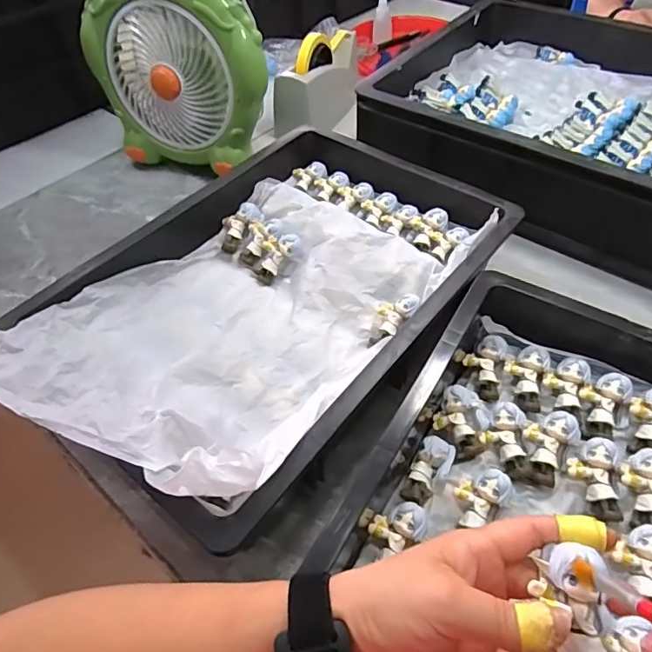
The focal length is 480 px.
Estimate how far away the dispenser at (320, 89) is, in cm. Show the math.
Endpoints: (316, 32), (317, 129)
Actual size ≈ 16.1 cm
Size in pixels = √((317 - 316)² + (129 - 32)²) = 97 px
Depth = focal length × actual size / size in pixels = 480 × 16.1 / 97 = 79.7 cm
